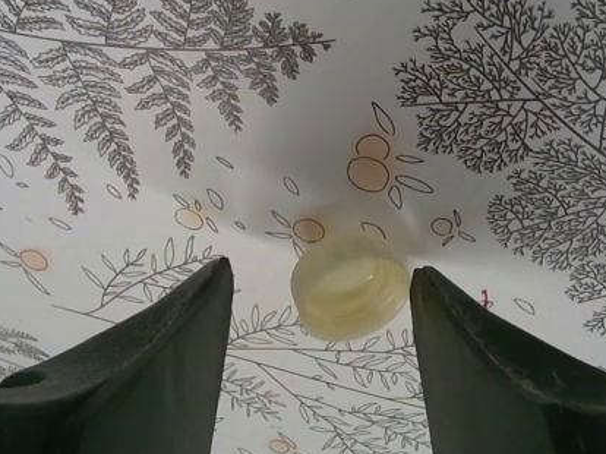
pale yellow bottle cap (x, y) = <350, 284>
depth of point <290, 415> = 20 cm
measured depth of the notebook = notebook not visible
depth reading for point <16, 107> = 15 cm
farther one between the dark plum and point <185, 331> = no dark plum in this image
